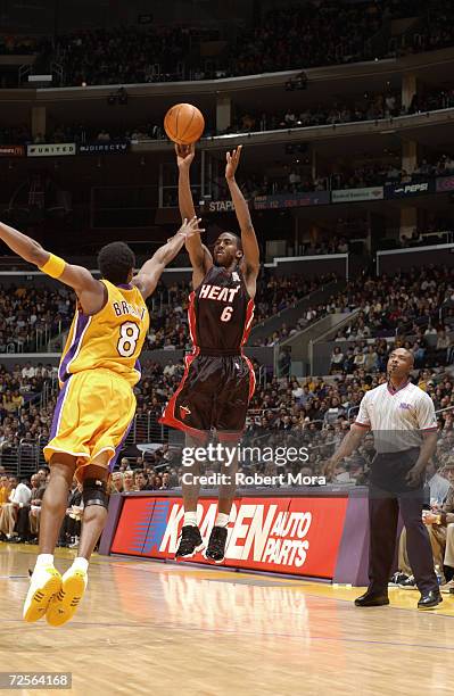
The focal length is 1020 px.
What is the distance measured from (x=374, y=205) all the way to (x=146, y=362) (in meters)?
11.8

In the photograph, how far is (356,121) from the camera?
3828cm

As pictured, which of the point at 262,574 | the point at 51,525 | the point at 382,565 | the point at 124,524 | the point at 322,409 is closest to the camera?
the point at 51,525

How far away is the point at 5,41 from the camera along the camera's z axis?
4478 centimetres

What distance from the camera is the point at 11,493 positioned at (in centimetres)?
2253

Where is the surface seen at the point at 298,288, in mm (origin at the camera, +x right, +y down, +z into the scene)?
(2598, -2165, 37062)

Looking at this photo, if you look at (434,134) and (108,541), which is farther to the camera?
(434,134)

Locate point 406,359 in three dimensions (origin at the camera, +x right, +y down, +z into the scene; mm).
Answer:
(1674, 111, 9523)

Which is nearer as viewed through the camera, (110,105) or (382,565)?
(382,565)

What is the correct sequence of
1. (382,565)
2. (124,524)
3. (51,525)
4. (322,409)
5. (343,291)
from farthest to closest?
(343,291), (322,409), (124,524), (382,565), (51,525)

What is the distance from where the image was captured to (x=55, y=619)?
5.75m

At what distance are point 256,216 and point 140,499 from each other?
2555 cm

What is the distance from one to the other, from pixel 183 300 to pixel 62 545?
17.8 metres

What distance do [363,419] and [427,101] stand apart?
96.1ft

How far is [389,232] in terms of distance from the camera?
41.4m

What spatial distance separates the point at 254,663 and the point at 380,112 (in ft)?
114

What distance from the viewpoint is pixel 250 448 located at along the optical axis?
525 inches

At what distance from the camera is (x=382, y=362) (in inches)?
1060

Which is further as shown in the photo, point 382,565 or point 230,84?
point 230,84

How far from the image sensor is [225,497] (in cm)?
809

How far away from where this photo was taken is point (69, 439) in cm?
623

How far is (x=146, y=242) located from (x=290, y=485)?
3147 cm

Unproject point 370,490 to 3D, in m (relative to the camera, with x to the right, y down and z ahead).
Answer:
(1.37, 1.37, 9.80)
